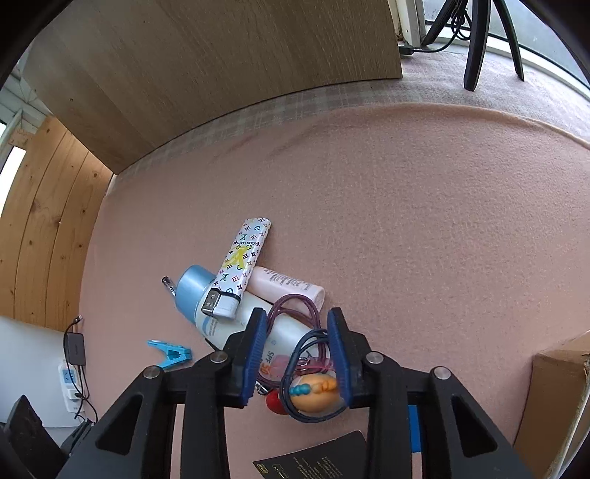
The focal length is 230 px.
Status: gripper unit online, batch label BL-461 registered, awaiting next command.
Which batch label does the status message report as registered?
The registered batch label is BL-461.

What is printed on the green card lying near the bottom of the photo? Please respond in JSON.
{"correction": "The card near the bottom is black, not green.", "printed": "small yellowish text"}

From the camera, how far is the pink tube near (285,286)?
13.6 cm

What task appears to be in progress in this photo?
Picking up items from a cluttered pile

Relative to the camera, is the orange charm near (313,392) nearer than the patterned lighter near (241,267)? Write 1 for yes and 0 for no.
1

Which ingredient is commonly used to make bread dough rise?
Yeast

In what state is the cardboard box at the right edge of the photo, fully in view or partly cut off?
The cardboard box is partly cut off by the edge of the photo.

